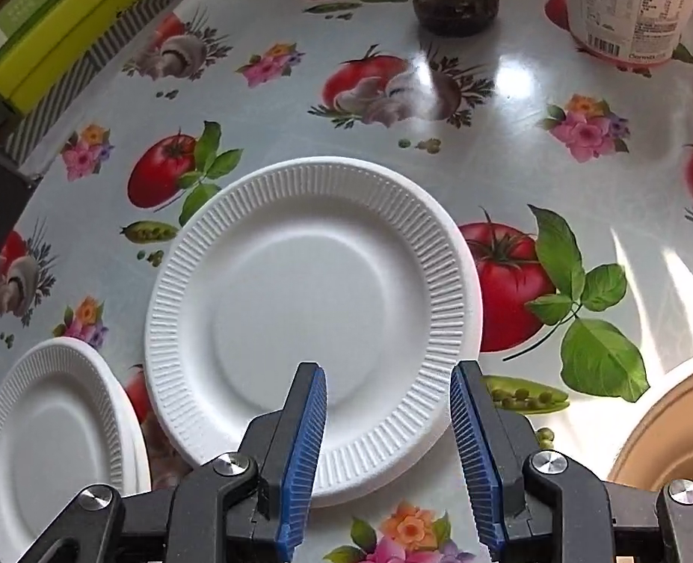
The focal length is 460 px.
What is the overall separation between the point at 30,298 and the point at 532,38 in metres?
0.44

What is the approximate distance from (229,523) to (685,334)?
20.7cm

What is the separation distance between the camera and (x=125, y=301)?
0.28m

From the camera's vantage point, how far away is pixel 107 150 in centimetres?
35.6

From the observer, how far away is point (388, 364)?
20.7cm

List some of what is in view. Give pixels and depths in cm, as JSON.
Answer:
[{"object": "single ribbed plate", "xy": [314, 321], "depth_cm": 22.5}]

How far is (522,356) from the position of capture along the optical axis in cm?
19.5

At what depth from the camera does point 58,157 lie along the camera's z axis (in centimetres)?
34.7

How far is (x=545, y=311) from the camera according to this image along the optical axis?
0.20 metres

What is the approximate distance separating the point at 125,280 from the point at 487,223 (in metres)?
0.23

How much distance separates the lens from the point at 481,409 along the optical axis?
0.10 m

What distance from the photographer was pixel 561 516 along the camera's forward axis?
62 mm

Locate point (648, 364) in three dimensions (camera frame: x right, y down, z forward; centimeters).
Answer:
(13.6, 4.0, 17.4)

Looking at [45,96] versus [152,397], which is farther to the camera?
[45,96]

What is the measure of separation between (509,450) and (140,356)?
0.23 meters

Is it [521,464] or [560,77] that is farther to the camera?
[560,77]

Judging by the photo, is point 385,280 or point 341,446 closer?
point 341,446

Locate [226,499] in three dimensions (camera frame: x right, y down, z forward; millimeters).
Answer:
(-22, 38, 73)
